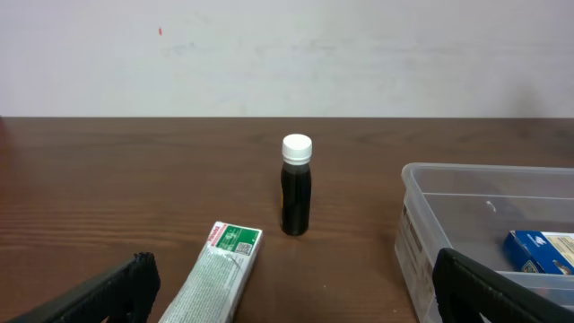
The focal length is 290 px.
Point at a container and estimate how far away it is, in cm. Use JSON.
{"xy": [471, 202], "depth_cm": 29.7}
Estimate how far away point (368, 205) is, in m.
0.384
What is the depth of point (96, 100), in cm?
58.8
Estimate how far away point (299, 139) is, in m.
0.294
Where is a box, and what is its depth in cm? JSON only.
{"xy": [206, 300], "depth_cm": 23.4}
